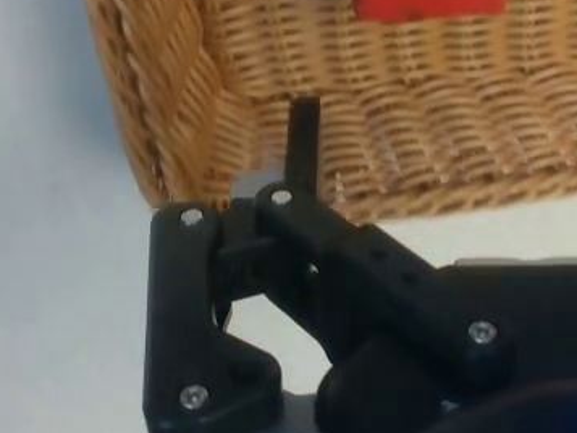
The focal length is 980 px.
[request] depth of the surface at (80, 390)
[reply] 0.502m.
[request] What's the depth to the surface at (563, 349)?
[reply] 0.134m.
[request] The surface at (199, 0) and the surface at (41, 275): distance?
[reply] 0.158m.
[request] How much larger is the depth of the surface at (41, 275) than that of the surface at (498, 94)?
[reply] 0.064m.
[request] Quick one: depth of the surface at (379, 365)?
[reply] 0.142m.
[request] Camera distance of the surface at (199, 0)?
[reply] 0.365m.
